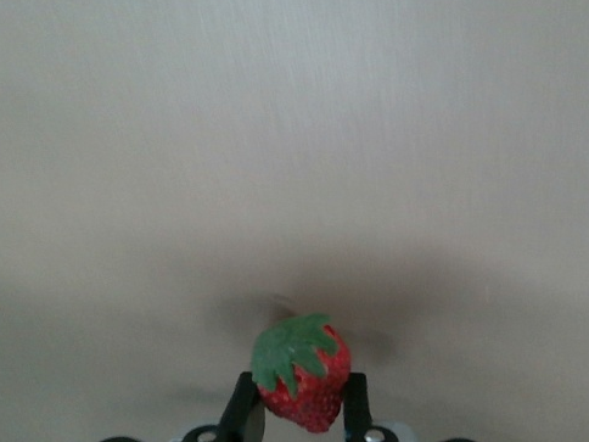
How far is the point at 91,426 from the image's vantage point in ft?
0.595

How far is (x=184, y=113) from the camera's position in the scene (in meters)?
0.163

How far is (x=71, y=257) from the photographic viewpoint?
17.3 centimetres

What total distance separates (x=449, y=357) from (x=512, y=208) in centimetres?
5.7

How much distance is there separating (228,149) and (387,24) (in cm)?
6.7

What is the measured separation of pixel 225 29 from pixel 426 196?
8.7 cm

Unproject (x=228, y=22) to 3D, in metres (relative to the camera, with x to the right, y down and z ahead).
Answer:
(-0.022, -0.065, 0.157)

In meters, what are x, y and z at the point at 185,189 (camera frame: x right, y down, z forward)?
(-0.037, -0.011, 0.166)

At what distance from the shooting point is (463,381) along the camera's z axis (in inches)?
6.49

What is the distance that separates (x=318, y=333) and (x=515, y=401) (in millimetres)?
81

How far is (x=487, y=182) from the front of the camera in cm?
15.5

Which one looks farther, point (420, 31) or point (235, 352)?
point (235, 352)

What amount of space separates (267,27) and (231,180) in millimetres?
52

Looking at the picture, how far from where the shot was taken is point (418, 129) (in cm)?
15.6

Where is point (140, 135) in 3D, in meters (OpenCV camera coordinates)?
(-0.052, -0.029, 0.165)

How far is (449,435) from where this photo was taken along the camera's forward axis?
0.168 m

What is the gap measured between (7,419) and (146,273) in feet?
0.261

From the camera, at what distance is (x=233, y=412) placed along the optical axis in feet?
0.444

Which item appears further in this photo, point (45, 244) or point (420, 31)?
point (45, 244)

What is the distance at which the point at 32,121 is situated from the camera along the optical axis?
0.168 meters
